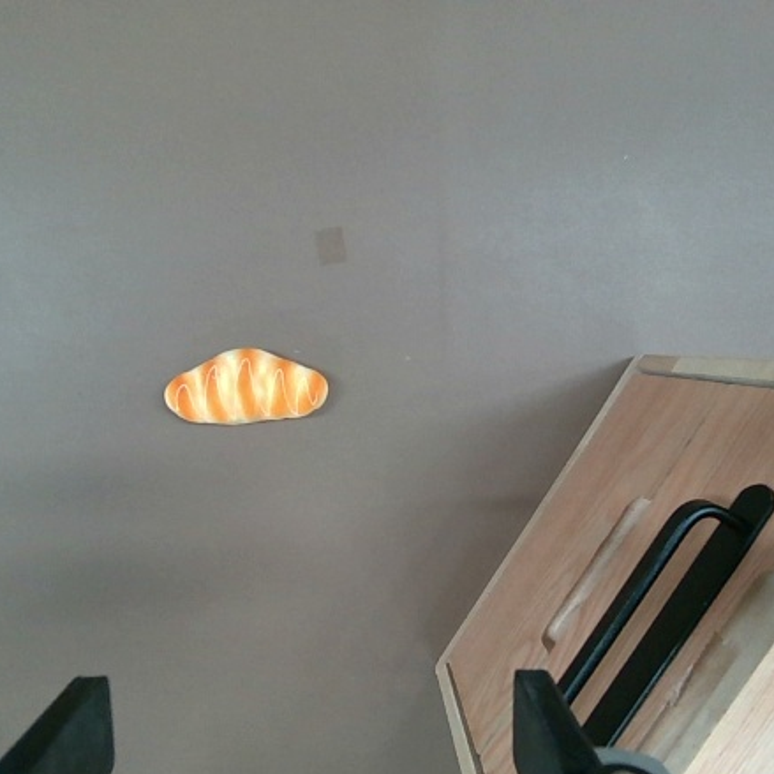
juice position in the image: No juice in this image.
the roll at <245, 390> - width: 6 cm.
